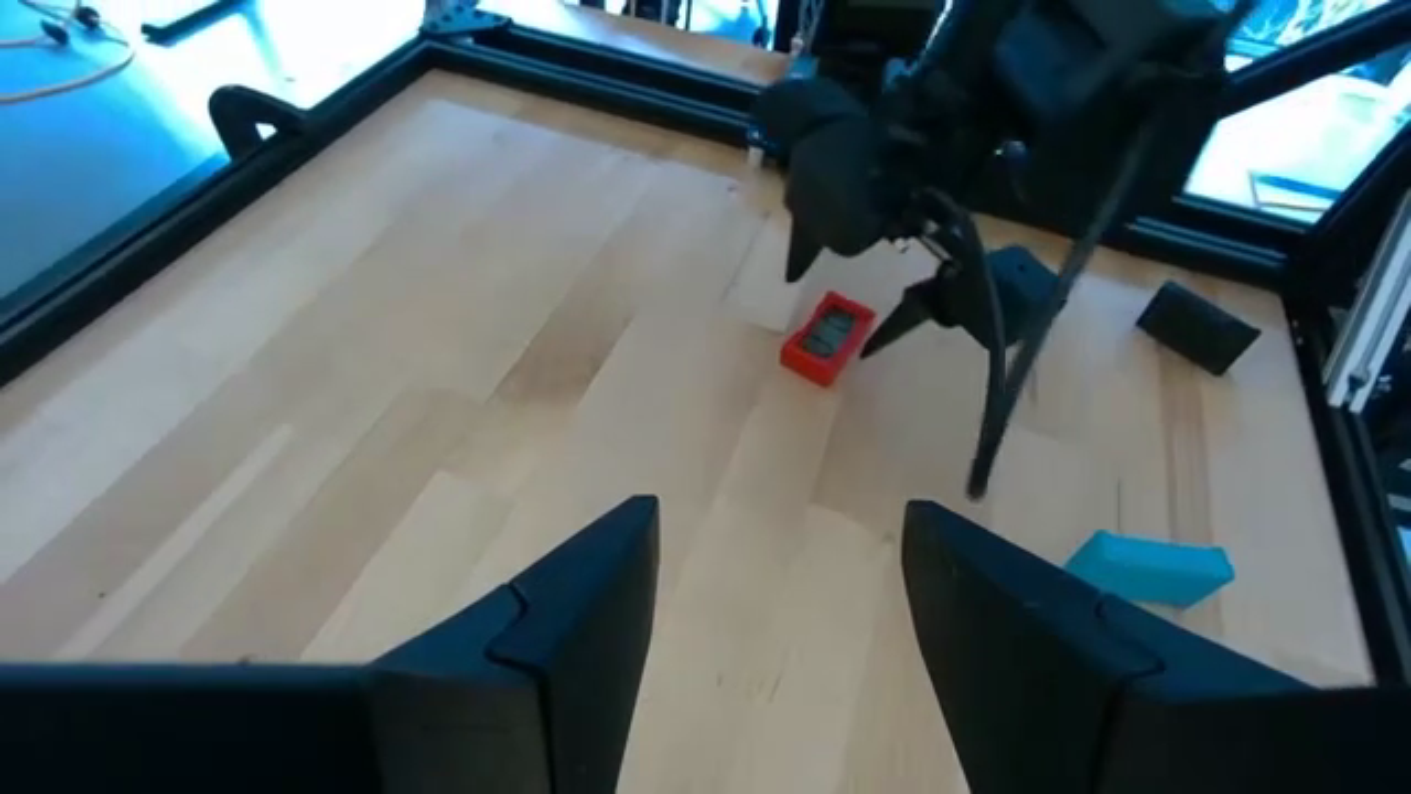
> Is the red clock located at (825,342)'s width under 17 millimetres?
No
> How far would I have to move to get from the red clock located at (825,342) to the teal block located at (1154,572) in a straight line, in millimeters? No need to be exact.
209 millimetres
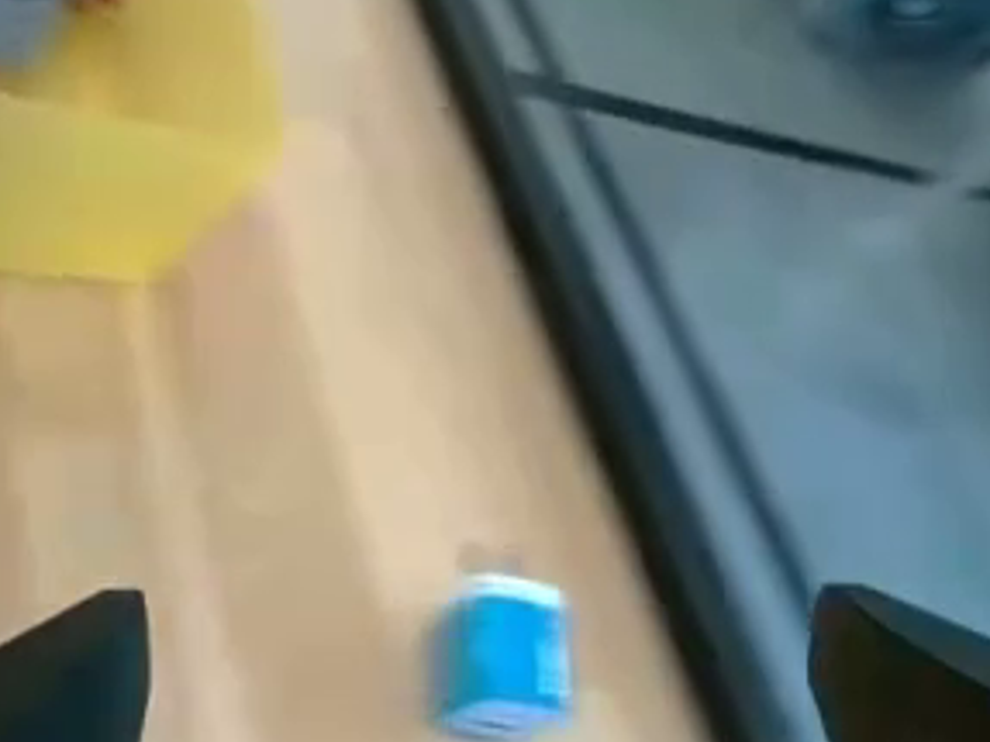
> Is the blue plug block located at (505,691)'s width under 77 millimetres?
Yes
